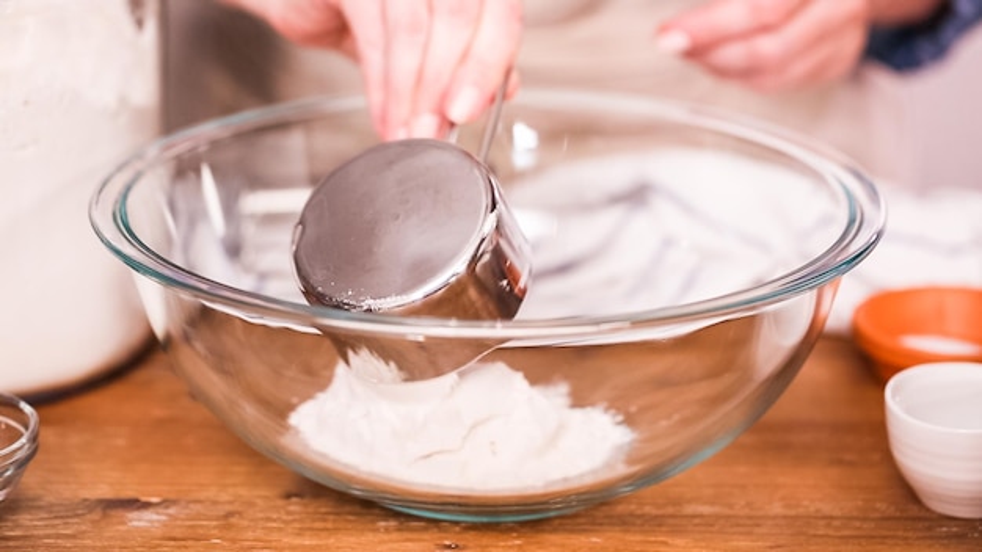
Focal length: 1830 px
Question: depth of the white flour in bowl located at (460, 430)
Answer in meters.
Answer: 0.604 m

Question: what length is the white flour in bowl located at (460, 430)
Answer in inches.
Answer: 4.5 in

